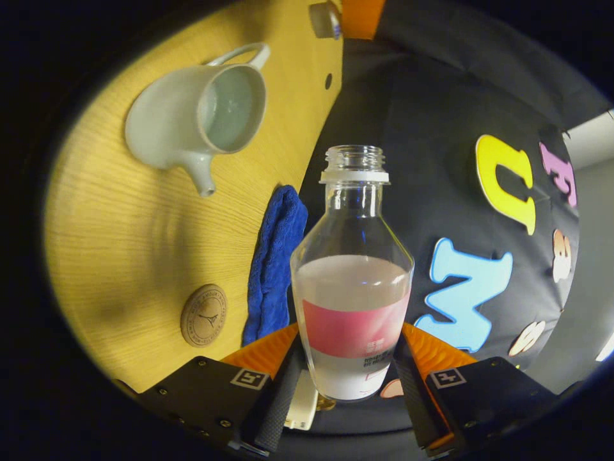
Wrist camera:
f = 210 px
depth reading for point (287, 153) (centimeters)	38
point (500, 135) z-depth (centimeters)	36
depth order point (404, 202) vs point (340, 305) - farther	point (404, 202)
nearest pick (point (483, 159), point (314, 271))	point (314, 271)
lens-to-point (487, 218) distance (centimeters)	36
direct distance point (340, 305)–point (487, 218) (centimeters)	52
